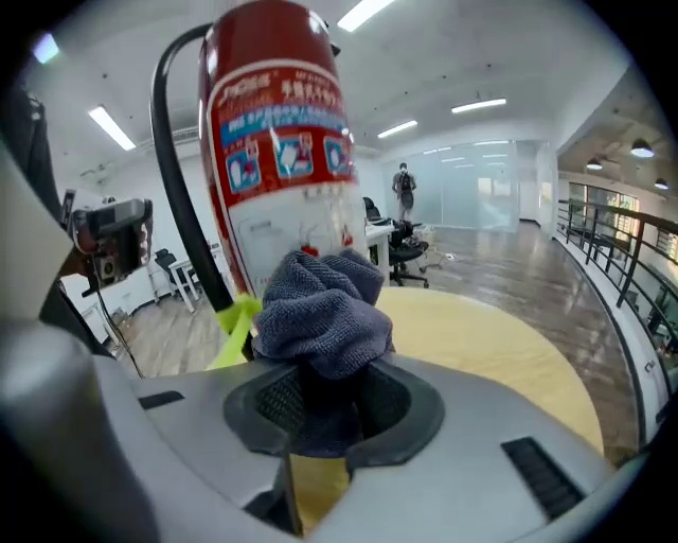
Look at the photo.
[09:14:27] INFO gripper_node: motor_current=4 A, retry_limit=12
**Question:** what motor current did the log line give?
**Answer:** 4 A

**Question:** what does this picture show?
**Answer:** it's a wide-angle view of a gripper pinching a cloth next to a red fire extinguisher in an office.

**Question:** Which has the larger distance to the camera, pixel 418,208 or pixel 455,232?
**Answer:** Pixel 418,208.

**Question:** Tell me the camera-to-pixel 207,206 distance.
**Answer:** Approximately 299 centimetres.

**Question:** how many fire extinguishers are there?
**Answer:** just one

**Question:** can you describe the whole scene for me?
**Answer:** a grey gripper is holding a bunched-up cloth in front of a red fire extinguisher, over a round pale yellow table top. behind that is a bright office with desks, black office chairs, a frosted glass wall and strip lights on the ceiling. there's a dark railing along the right side.

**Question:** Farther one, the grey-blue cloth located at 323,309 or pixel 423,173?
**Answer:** Pixel 423,173.

